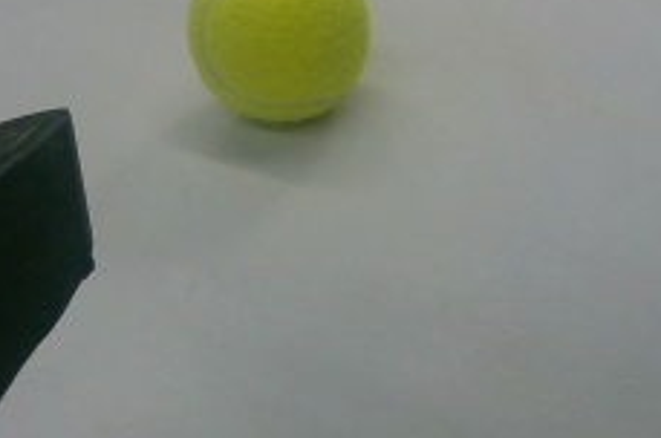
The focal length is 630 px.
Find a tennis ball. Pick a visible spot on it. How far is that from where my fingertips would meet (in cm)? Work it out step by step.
Where the fingertips would meet: pixel (400, 177), depth ≈ 11.2 cm
Tennis ball: pixel (278, 4), depth ≈ 20.0 cm
Forward = object depth − fingertip depth = 20.0 − 11.2 = 8.8 cm
Right of the fingertips ≈ -3.2 cm
Down from the fingertips ≈ -5.0 cm
Total distance = √(forward² + right² + down²) = √(8.8² + (-3.2)² + (-5.0)²) = 10.6 cm
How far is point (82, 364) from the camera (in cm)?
15.9
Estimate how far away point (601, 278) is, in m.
0.172
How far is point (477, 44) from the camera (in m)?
0.283
